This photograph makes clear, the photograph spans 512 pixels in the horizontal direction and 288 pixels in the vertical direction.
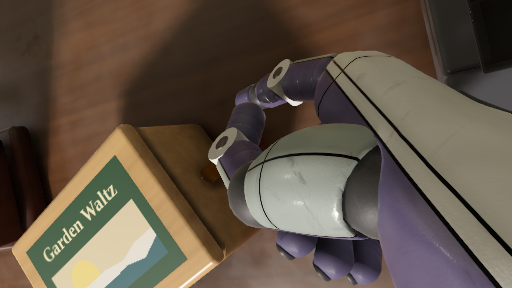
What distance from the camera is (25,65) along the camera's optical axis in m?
0.370

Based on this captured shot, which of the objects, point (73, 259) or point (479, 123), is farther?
point (73, 259)

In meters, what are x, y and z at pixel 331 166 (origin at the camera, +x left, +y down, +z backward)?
(-0.017, 0.005, -0.084)

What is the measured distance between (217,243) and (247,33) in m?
0.154

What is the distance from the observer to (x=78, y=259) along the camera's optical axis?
0.240 metres

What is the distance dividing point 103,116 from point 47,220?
117 millimetres

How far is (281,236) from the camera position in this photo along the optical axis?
12.9 centimetres

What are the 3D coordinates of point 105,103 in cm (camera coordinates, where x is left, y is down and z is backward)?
(13.5, -3.6, -33.5)

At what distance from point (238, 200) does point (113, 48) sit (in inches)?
10.33

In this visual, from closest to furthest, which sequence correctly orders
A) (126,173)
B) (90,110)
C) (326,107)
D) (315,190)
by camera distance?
(315,190) → (326,107) → (126,173) → (90,110)

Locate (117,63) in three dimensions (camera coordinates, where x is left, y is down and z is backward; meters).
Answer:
(0.121, -0.071, -0.326)

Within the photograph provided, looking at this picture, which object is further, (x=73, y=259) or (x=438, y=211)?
(x=73, y=259)

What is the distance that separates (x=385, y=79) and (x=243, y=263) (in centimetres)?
23.2

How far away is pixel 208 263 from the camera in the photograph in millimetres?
203

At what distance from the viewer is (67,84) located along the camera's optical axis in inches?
13.80

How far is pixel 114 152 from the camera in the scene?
0.725 feet

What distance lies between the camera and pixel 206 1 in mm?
288

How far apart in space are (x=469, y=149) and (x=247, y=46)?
0.758ft

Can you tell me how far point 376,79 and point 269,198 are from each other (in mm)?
42

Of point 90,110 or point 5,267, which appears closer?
point 90,110

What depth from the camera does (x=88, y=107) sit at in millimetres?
343

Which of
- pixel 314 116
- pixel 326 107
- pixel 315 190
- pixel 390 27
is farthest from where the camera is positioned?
pixel 314 116

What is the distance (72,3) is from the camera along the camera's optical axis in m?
0.340
